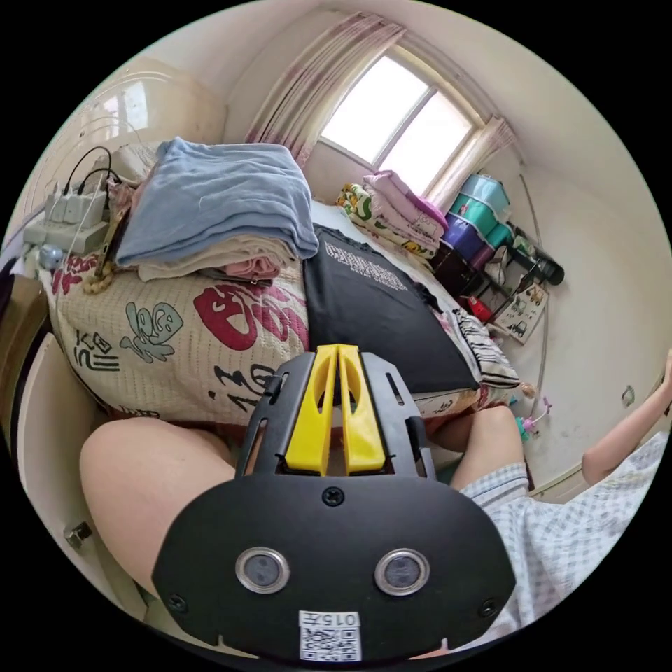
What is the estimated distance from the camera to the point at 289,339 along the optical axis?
11.48 inches

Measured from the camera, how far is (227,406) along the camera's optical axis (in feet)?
0.903

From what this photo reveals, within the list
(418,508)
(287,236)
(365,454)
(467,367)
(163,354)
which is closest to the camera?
(418,508)

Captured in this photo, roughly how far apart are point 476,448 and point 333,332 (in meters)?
0.479

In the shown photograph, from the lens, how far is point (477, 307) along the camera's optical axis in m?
1.859

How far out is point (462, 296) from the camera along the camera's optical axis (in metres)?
2.085

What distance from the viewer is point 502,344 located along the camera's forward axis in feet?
6.009

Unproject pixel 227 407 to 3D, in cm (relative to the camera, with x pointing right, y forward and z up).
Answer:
(-17.7, 27.6, -10.4)

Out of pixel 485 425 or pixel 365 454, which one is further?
pixel 485 425

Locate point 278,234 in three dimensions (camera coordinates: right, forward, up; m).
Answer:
(-0.080, 0.232, 0.142)

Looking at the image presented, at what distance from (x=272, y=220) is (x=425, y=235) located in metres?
1.758

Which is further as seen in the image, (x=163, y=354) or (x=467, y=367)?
(x=467, y=367)

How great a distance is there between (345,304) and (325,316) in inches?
3.08

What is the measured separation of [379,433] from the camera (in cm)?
7.1

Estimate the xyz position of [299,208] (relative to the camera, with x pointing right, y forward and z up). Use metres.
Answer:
(-0.060, 0.258, 0.204)

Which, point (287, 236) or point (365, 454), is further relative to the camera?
point (287, 236)

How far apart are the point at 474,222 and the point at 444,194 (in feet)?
1.624

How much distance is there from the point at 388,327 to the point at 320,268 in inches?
8.73

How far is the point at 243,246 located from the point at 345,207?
1640mm

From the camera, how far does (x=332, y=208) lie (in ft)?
4.738

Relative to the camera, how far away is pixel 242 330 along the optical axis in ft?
0.809

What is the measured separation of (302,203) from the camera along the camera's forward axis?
258mm

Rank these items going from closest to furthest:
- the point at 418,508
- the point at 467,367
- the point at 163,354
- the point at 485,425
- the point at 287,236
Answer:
the point at 418,508 < the point at 163,354 < the point at 287,236 < the point at 485,425 < the point at 467,367
